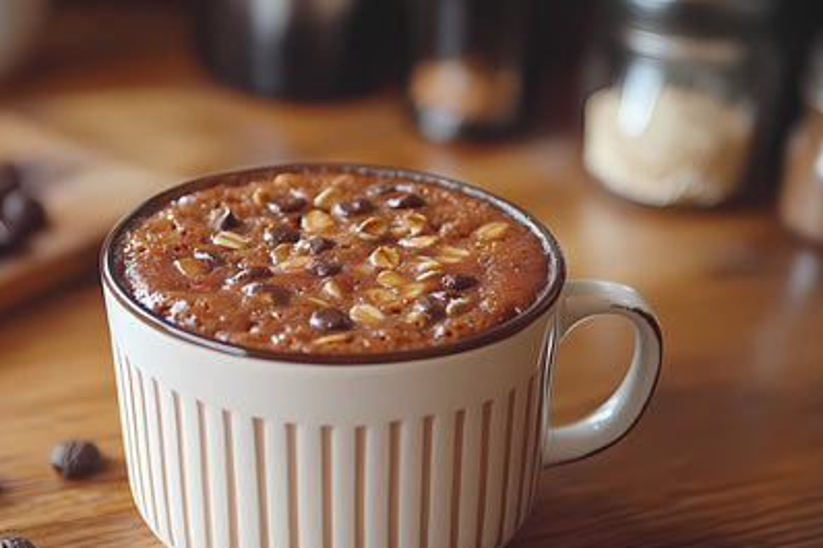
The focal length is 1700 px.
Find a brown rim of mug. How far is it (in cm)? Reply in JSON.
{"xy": [381, 356], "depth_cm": 34.4}
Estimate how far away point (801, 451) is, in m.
0.445
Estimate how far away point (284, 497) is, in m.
0.359
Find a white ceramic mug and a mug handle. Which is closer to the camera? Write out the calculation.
White ceramic mug: pixel (354, 443), depth ≈ 35.2 cm
Mug handle: pixel (627, 389), depth ≈ 39.6 cm
Comparison: 35.2 < 39.6
Closer to the camera: white ceramic mug
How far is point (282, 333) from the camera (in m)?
0.356
